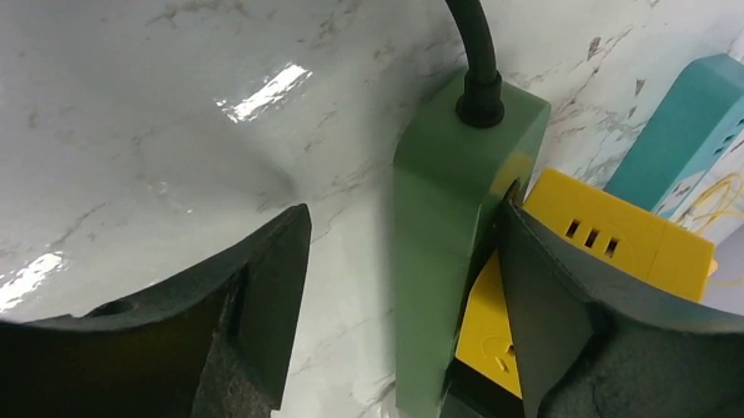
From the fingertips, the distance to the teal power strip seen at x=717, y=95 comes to 0.191 meters.
